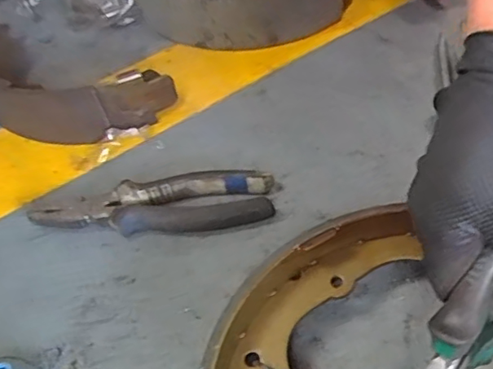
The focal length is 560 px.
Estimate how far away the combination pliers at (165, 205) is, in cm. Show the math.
Edge pixels: (27, 212), (274, 188)
Physical size across the line of sight ~ 19.5 cm
Size in pixels = sqrt((274 - 27)**2 + (212 - 188)**2) = 248 px
Depth = focal length * physical size / size in pixels = 560 * 19.5 / 248 = 44.0 cm
